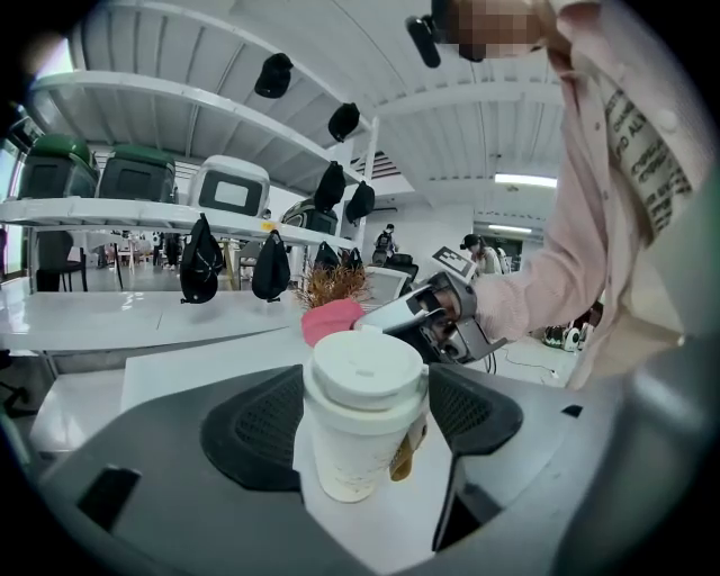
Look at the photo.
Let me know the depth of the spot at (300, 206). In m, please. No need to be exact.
around 0.95 meters
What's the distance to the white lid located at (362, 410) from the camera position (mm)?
around 72 millimeters
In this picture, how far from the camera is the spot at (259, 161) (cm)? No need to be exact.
around 75 centimeters
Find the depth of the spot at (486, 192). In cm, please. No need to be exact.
around 292 centimeters
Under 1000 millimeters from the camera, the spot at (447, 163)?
no
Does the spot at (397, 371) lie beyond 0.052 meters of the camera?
yes
